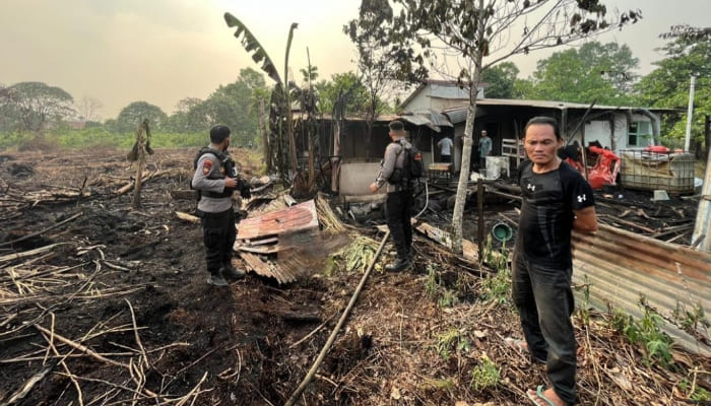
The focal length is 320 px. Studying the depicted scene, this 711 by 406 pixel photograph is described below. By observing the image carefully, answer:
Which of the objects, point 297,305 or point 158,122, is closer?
point 297,305

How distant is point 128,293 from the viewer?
3834 mm

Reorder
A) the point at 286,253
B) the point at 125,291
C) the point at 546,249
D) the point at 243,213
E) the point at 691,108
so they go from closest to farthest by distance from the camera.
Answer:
the point at 546,249
the point at 125,291
the point at 286,253
the point at 243,213
the point at 691,108

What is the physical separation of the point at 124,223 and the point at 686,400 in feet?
28.8

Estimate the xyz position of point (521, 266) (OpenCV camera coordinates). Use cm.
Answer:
(116, 44, 224)

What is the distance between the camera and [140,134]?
305 inches

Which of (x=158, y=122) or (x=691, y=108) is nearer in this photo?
(x=691, y=108)

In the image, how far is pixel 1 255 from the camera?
5.11m

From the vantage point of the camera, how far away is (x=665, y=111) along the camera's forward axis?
15.8 m

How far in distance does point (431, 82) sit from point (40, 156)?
2302cm

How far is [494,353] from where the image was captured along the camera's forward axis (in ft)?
8.58

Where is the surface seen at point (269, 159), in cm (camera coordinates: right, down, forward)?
(-294, -148, 1098)

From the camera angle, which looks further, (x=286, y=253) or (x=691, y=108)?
(x=691, y=108)

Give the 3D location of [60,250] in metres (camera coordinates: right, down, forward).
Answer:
(-4.79, 0.77, 5.21)

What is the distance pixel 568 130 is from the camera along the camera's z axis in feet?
45.5

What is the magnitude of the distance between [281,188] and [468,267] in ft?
23.7

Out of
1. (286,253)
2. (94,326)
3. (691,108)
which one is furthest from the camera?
(691,108)

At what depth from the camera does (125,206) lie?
8547 millimetres

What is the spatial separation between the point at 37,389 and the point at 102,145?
97.9ft

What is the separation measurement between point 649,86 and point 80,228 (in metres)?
28.7

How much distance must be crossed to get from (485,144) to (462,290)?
11184 mm

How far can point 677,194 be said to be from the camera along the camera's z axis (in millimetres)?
10383

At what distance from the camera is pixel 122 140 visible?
27.9 metres
